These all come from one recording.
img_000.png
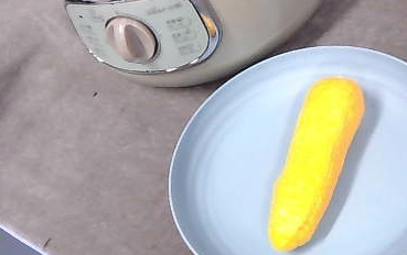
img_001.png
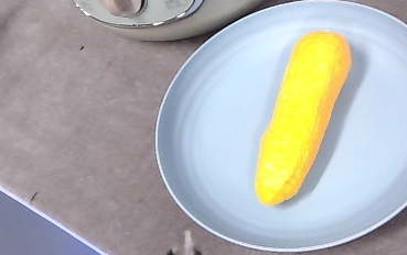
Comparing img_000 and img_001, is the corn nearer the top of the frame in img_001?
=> yes
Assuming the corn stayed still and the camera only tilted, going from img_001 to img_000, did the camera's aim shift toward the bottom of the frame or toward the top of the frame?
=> toward the top of the frame
